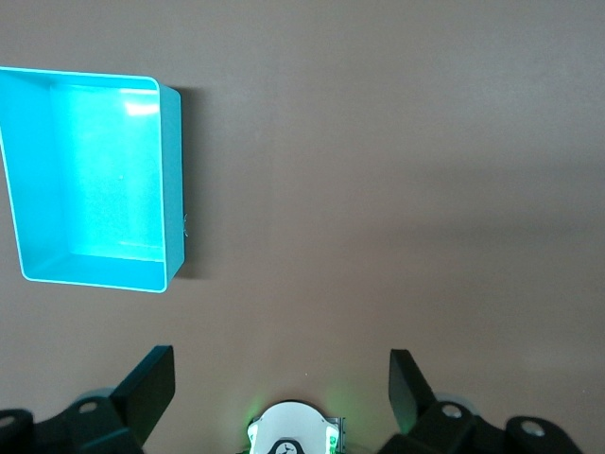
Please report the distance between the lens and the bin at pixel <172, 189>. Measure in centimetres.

That's 58.4 centimeters.

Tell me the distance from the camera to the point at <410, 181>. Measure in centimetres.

The camera is 61.1 centimeters from the point at <410, 181>.

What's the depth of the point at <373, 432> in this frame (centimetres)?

I'd say 75.4 centimeters.

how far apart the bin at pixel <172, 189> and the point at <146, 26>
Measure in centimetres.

That's roughly 25.7 centimeters.

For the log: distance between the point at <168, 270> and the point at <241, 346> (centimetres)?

22.6 centimeters

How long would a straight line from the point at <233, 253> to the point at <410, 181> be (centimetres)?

Approximately 33.3 centimeters.

